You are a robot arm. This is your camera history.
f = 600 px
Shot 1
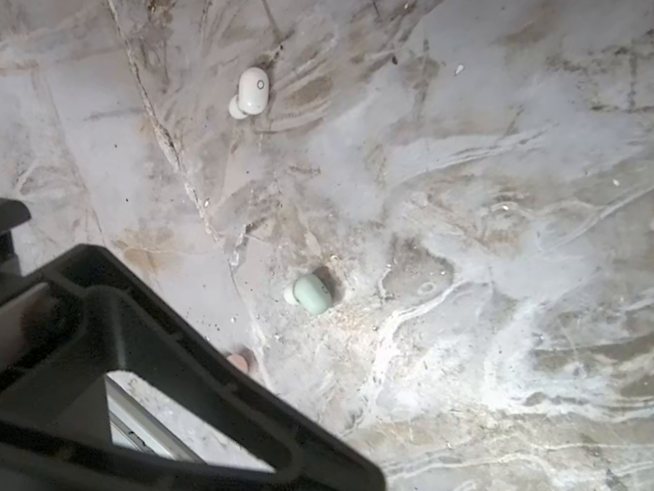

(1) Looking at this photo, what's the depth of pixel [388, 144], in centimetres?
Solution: about 30.2 cm
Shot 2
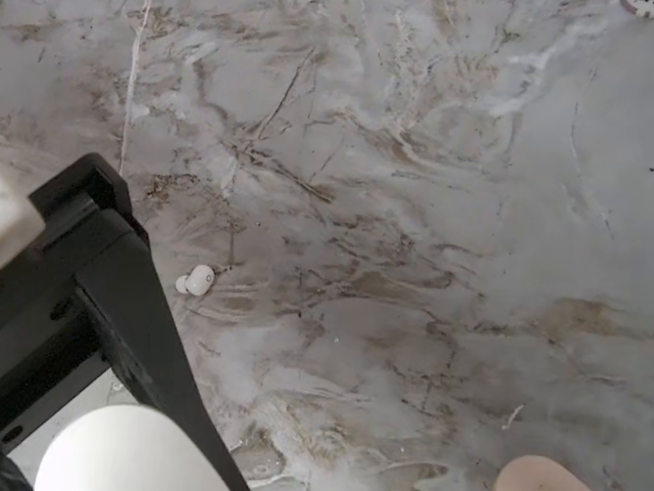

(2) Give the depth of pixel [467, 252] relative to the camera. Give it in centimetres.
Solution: about 41.9 cm
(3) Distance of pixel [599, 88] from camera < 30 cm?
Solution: no
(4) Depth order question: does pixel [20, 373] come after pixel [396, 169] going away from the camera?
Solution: no
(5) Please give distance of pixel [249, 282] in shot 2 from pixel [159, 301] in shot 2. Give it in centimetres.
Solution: about 26.9 cm
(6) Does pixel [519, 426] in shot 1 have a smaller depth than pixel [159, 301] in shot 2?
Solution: no
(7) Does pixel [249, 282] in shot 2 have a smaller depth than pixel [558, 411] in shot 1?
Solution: no
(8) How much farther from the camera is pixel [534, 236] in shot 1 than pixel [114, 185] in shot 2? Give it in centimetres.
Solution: 11.6 cm
